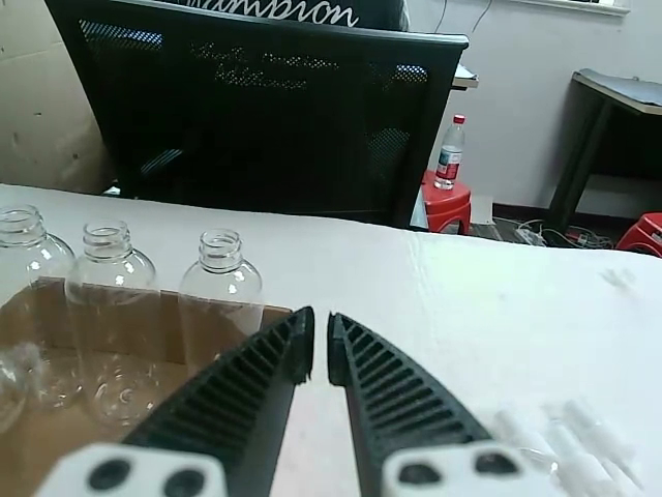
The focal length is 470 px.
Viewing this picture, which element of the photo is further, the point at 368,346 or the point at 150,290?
the point at 150,290

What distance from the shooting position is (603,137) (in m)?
1.90

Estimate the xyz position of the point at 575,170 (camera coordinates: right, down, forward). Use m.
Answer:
(1.011, -0.337, 2.009)

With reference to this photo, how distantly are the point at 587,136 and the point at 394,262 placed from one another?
6.136ft

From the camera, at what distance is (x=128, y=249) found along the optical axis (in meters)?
0.22

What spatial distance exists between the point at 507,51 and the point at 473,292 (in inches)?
72.36

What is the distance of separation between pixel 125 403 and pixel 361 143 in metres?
0.44

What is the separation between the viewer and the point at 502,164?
2.19 meters

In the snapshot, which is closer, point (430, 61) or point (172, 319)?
point (172, 319)

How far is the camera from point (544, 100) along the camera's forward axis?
79.79 inches

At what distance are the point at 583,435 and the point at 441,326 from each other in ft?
0.39

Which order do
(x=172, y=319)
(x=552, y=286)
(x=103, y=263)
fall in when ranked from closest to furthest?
(x=103, y=263)
(x=172, y=319)
(x=552, y=286)

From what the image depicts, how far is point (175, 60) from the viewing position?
528mm

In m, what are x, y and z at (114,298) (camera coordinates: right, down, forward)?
(-0.102, 0.022, 0.212)

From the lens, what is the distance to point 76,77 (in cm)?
129.5

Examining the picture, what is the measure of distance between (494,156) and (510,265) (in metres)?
1.86

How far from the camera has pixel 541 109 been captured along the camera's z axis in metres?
2.05

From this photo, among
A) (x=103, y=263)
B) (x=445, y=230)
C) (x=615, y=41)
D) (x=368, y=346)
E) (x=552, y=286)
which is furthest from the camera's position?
(x=615, y=41)

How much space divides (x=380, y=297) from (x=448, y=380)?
94 mm

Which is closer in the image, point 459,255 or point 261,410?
point 261,410

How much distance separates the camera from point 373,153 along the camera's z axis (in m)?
0.62

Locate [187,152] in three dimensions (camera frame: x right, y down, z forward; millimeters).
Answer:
(-206, -131, 635)

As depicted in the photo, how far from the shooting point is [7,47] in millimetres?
1020
